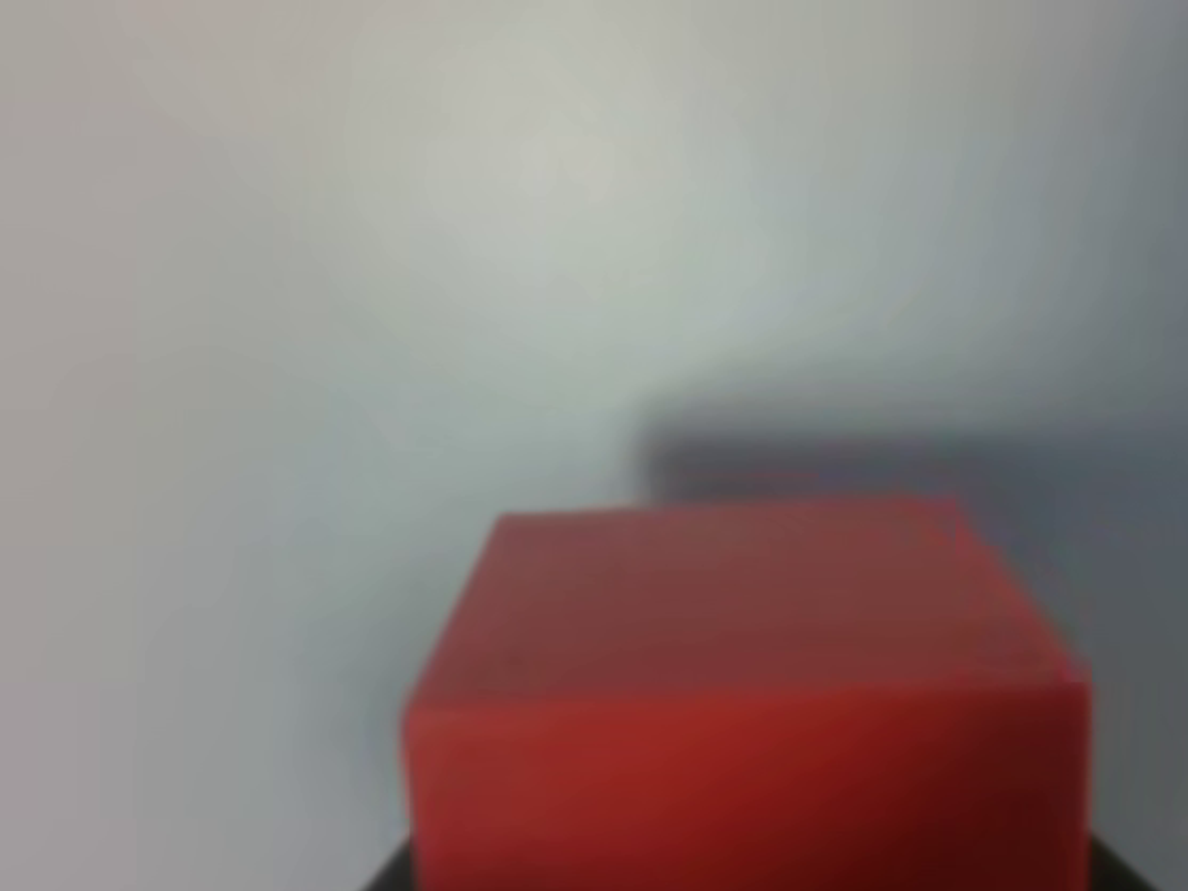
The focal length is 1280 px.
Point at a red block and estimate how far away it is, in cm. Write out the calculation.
Position in the image: (747, 747)
Endpoints: (406, 759), (1088, 759)
Size in the image = 1088 - 406 = 682 px
Actual size ≈ 4.7 cm
Depth = focal length · actual size / size in the image = 1280 · 4.7 / 682 = 8.8 cm
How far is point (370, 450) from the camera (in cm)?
14.9
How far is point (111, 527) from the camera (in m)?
0.155
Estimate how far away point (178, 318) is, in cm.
14.6
